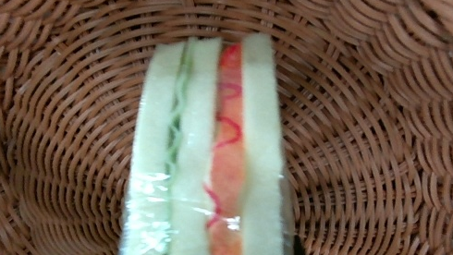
is the basket weave at column 390, row 94 down or up from the plastic-wrapped sandwich at column 210, row 214 in the photo? choose one
A: down
B: up
Answer:
B: up
right or left: where does the basket weave at column 390, row 94 have to go to get to the plastic-wrapped sandwich at column 210, row 214?
A: right
B: left
Answer:
B: left
